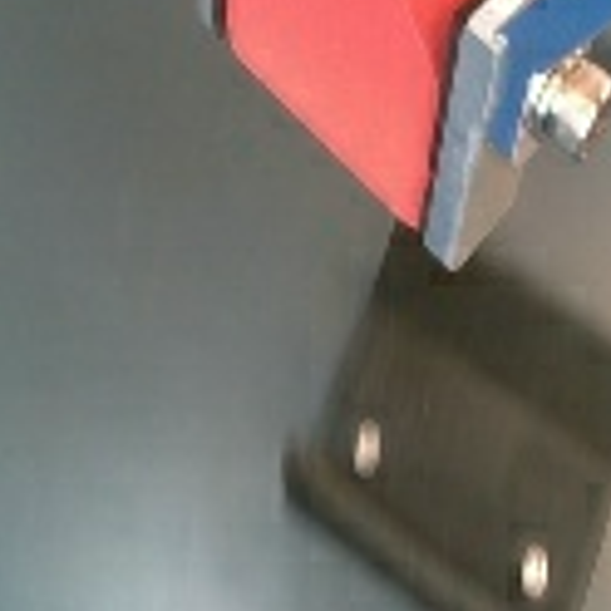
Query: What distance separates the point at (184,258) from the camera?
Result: 0.356 m.
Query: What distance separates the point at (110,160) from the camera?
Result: 0.369 m.
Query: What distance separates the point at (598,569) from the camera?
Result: 0.323 m.
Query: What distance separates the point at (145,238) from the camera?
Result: 0.359 m.
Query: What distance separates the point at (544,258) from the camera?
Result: 0.359 m.
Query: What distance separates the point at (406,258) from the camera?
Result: 0.331 m.
